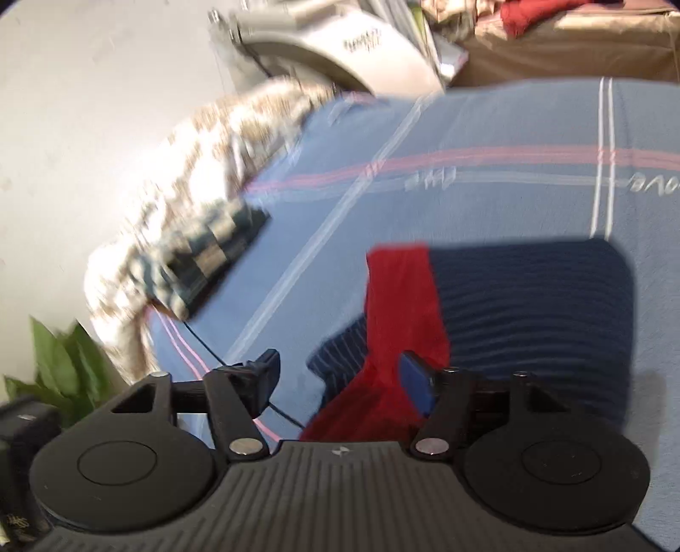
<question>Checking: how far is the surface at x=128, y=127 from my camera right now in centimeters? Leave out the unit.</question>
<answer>75.8</answer>
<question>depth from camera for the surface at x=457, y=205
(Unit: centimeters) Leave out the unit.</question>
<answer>31.9</answer>
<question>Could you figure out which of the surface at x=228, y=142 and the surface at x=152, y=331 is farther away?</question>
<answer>surface at x=228, y=142</answer>
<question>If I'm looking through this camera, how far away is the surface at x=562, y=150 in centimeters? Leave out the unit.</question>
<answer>26.5</answer>
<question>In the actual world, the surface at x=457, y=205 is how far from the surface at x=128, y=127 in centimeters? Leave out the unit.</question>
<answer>100.9</answer>
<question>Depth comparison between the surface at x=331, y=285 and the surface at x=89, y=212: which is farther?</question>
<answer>surface at x=89, y=212</answer>
